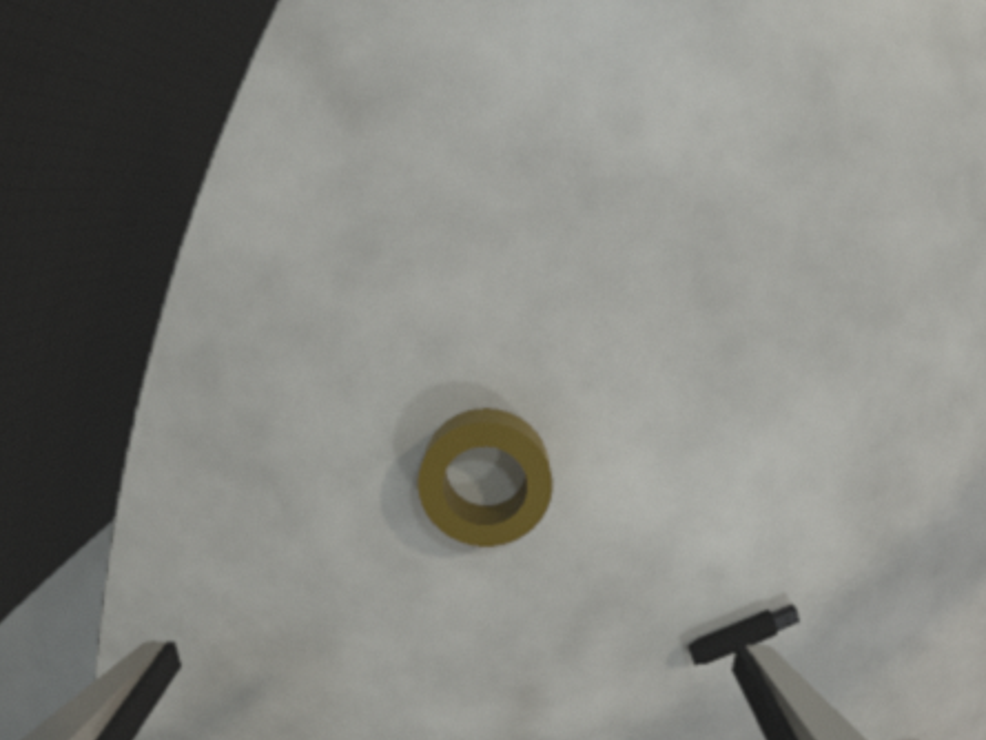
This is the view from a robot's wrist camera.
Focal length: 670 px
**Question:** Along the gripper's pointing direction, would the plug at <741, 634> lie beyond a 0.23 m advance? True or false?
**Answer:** False

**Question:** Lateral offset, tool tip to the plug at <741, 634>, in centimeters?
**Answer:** Right by 12 cm

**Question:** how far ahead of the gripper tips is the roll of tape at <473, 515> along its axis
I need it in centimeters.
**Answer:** 15 cm

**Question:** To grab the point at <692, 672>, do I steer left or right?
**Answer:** Right

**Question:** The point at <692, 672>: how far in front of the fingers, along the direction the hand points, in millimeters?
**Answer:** 159 mm

